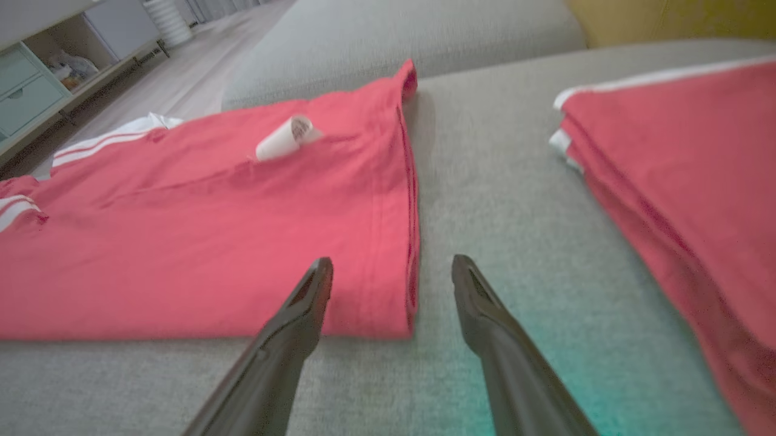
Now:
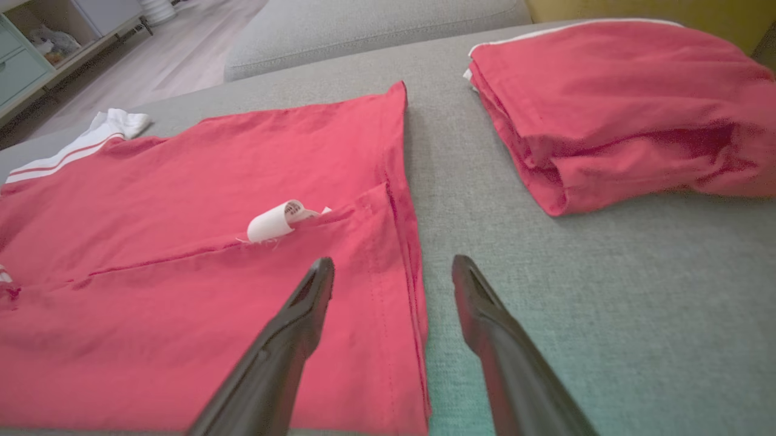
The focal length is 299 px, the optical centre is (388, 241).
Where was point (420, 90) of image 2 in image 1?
[476, 159]
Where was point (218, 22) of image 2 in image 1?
[233, 44]
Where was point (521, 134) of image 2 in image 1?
[755, 333]
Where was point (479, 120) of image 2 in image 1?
[594, 229]
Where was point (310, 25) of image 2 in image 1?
[319, 51]
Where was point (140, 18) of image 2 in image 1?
[158, 41]
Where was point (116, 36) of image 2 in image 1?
[134, 59]
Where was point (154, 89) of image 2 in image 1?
[166, 113]
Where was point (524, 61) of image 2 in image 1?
[682, 132]
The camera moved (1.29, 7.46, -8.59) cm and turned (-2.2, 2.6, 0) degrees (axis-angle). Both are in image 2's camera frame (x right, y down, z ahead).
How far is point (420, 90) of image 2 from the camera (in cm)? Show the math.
Same point in image 1: (476, 159)
Lens distortion: small
With the camera's turn undone = (476, 159) rotated by (2.2, -2.6, 0) degrees = (462, 148)
Shift in y = 148 − 90 = 58 px
Pixels from centre = 148 − 241 = -93 px
Depth = (focal length × move down − pixels from centre × move ahead) / shift = (299 × 7.46 − (-93) × (-8.59)) / 58 = (2230.54 − 798.87) / 58 = 1431.67 / 58 = 24.7 cm
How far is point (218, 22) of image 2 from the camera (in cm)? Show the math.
Same point in image 1: (233, 44)
Lens distortion: too large to triangulate
Estimated depth ≈ 205.1 cm
